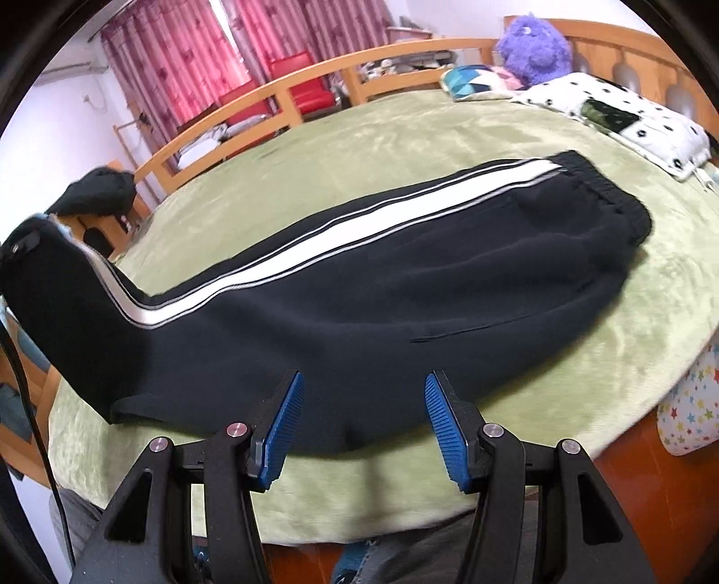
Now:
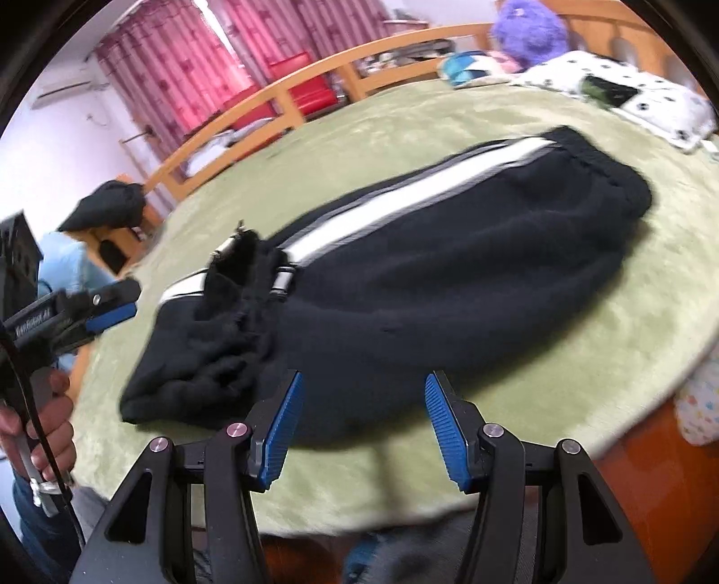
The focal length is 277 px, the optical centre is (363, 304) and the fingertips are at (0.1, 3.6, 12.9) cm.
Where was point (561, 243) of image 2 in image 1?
[567, 265]
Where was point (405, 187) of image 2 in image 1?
[415, 198]
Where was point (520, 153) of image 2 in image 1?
[529, 175]
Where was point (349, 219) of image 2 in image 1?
[359, 225]
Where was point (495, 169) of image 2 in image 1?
[504, 188]
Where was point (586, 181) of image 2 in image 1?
[593, 207]
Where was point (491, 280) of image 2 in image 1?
[500, 295]
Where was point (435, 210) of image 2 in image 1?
[444, 222]
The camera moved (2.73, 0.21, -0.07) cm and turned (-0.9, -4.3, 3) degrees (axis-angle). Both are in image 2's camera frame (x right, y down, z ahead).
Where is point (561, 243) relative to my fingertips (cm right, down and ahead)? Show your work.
Match in image 1: (567, 265)
Lens distortion: too large to triangulate
Depth by eye ≈ 16.6 cm
Right of the camera ≈ 14.9 cm
Down from the camera ≈ -4.6 cm
Offset = (right, down, depth) − fingertips = (14.9, -4.6, 16.6) − (0.1, 3.6, 12.9) = (14.8, -8.2, 3.7) cm
Would closing now pinch that exact spot? no
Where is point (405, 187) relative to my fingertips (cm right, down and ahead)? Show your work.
Match in image 1: (415, 198)
Lens distortion: small
Corrected for the turn = (415, 198) rotated by (0.9, 4.3, -3) degrees = (431, 188)
Shift in x = 431 − 405 = 26 px
Pixels from centre = 431 − 363 = 68 px
Depth = (focal length × move right − pixels from centre × move ahead) ÷ shift = (277 × 2.73 − 68 × (-0.07)) ÷ 26 = (756.21 − (-4.76)) ÷ 26 = 760.97 ÷ 26 = 29.3 cm
Right of the camera ≈ 4.7 cm
Down from the camera ≈ -13.4 cm
Offset = (right, down, depth) − fingertips = (4.7, -13.4, 29.3) − (0.1, 3.6, 12.9) = (4.6, -17.0, 16.4) cm
Would closing now pinch that exact spot? no
